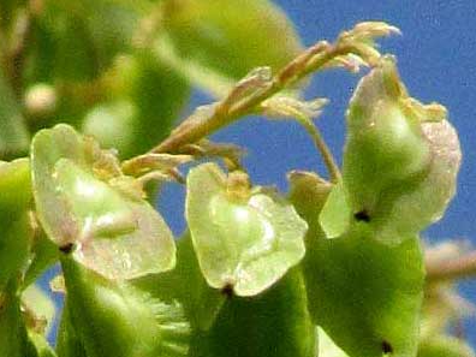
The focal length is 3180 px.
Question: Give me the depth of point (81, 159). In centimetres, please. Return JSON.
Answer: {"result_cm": 17.7}

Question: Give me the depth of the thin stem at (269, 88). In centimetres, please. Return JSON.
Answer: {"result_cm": 18.4}

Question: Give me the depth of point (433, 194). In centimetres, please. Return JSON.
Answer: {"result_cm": 17.7}

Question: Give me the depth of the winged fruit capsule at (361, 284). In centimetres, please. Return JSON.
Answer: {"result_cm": 18.0}

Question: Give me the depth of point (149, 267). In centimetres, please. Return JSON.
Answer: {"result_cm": 17.1}

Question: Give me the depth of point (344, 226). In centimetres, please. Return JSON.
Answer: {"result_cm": 17.7}

